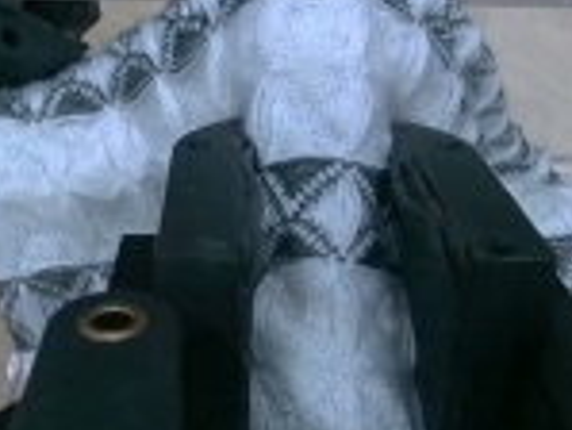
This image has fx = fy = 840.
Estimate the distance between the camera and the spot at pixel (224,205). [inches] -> 3.1
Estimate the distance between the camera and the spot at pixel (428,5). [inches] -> 3.6
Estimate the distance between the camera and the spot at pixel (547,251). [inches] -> 2.9
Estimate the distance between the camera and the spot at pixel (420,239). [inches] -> 3.2
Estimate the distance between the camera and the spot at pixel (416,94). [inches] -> 3.7
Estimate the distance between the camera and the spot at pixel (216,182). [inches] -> 3.2
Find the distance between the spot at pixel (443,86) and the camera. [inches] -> 3.8
